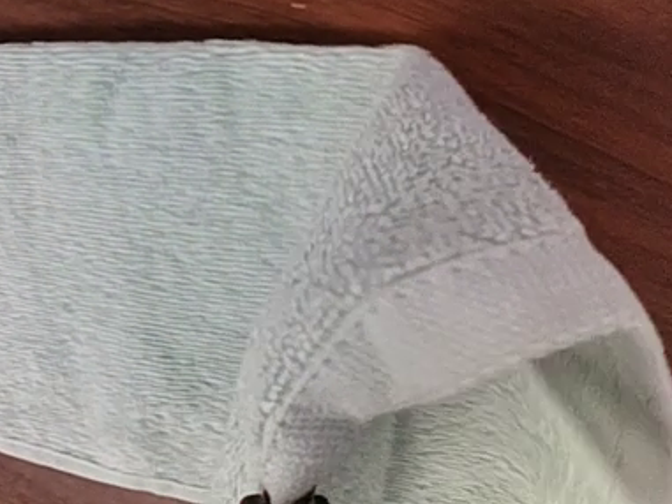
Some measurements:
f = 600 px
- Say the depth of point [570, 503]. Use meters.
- 0.145 m
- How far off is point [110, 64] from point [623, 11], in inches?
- 5.0 in
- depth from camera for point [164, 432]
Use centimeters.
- 16.0 cm
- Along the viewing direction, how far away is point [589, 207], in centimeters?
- 13.7 cm
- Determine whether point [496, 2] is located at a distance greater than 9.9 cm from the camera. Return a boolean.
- true
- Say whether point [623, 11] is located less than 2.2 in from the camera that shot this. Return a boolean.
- false
